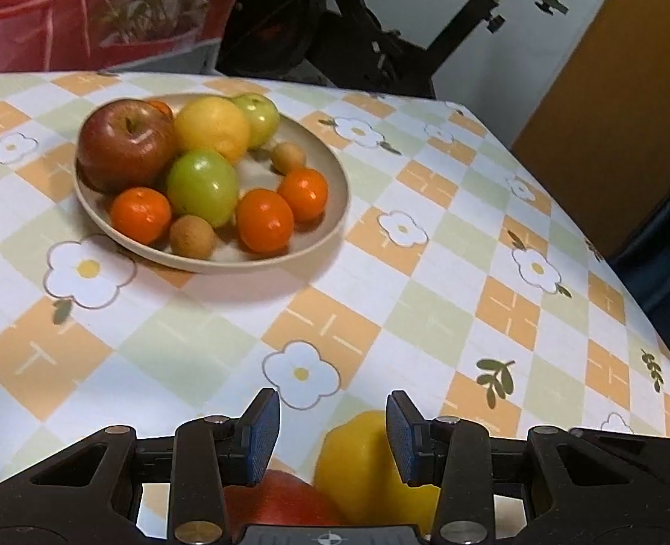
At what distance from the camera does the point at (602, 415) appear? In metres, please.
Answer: 0.297
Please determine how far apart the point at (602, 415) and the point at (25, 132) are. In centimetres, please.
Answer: 51.5
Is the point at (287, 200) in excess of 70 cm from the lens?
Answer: No
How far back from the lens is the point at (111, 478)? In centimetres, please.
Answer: 7.0
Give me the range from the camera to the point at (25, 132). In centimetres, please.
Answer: 29.1
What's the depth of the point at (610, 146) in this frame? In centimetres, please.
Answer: 72.7
